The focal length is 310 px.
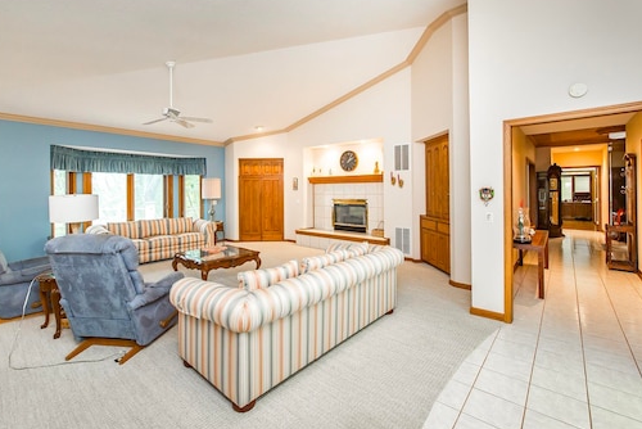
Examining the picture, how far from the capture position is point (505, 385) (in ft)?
7.66

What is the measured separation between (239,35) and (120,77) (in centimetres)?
201

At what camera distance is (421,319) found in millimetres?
3457

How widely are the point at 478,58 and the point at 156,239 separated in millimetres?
5956

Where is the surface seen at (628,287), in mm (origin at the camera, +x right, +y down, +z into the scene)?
(4172, 963, 4491)

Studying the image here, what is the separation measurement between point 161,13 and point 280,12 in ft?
3.85

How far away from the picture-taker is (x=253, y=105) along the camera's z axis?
240 inches

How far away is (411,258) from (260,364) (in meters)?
4.41

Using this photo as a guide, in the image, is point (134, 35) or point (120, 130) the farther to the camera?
point (120, 130)

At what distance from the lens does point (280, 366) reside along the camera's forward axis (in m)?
2.25

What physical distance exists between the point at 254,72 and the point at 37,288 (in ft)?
12.9

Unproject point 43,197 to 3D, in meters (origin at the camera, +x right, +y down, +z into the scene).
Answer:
(-5.28, -0.34, 5.70)

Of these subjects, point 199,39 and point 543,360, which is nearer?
point 543,360

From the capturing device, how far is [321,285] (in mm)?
2413

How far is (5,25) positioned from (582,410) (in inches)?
215

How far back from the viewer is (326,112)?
23.7 ft

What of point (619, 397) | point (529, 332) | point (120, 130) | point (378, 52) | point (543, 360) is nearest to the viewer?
point (619, 397)

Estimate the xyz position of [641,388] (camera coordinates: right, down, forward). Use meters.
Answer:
(2.18, 1.17, 2.31)

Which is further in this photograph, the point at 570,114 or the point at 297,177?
the point at 297,177

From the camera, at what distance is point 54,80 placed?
4.01 meters

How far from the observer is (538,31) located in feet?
9.70

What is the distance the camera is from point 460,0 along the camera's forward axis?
12.0 ft

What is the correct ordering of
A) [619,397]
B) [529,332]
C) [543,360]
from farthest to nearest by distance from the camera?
[529,332]
[543,360]
[619,397]
